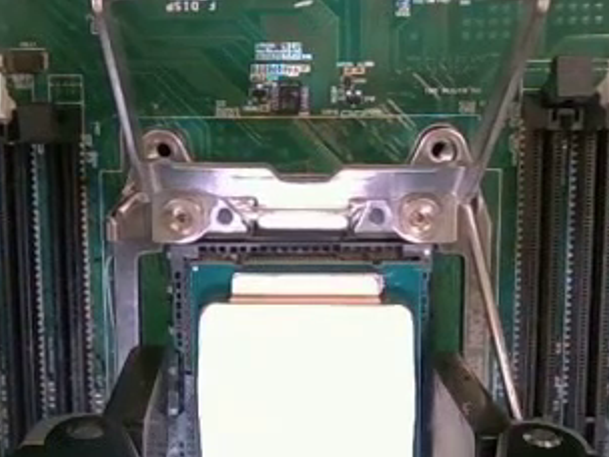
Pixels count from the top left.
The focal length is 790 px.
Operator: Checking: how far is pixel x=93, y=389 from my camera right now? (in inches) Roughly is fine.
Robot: That's 6 inches.
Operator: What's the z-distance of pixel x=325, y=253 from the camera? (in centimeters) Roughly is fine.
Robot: The camera is 16 centimeters from pixel x=325, y=253.
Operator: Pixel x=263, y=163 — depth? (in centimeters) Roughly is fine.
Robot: 16 centimeters or so.
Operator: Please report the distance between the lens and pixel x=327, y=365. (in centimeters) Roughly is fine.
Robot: The camera is 15 centimeters from pixel x=327, y=365.
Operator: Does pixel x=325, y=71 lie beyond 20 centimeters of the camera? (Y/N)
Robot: N
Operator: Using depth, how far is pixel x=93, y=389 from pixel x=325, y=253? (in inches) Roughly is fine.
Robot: About 2 inches.
